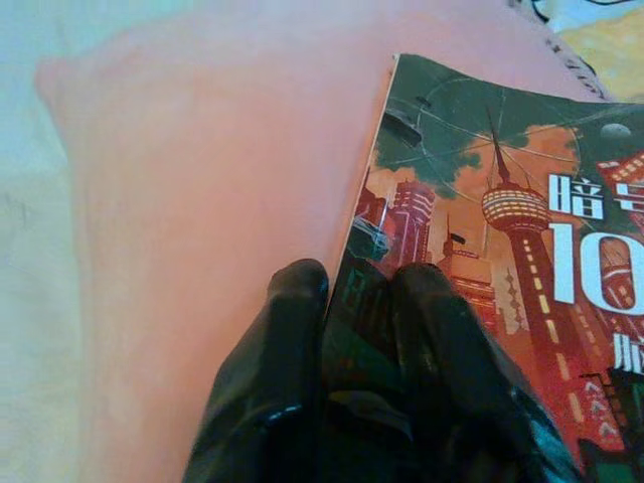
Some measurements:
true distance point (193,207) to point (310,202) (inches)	1.5
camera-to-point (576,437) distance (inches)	3.5
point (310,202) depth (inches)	5.3
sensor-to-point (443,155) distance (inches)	5.3
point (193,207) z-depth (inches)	5.2
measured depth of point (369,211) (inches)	4.8
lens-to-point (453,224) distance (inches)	4.7
